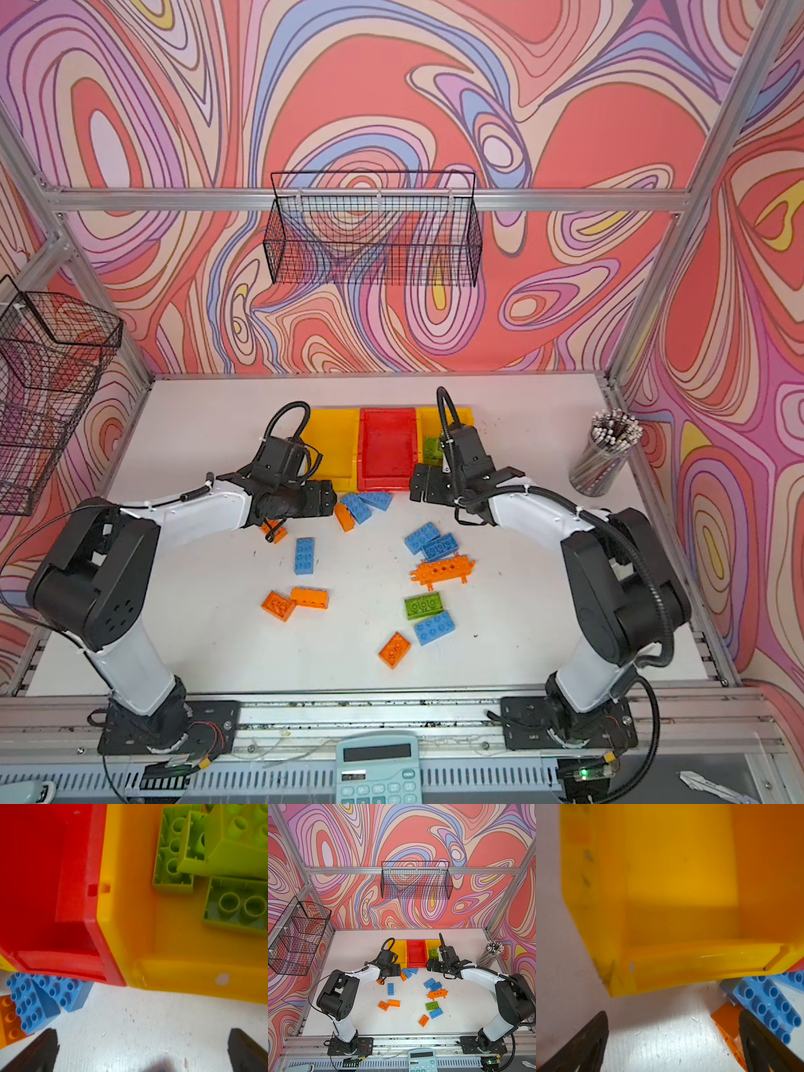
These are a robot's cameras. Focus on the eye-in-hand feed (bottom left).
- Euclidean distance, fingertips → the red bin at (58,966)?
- 10.4 cm
